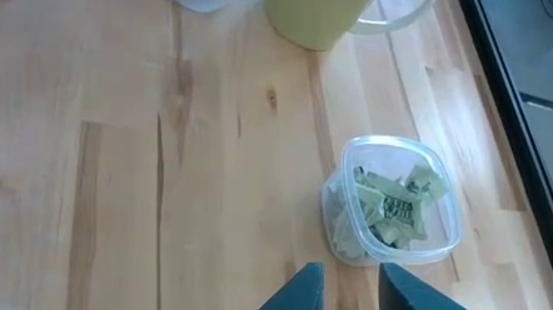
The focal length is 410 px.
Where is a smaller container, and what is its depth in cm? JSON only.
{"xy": [387, 155], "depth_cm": 27.5}
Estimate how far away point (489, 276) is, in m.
0.350
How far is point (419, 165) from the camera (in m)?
0.280
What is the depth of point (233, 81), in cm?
30.8
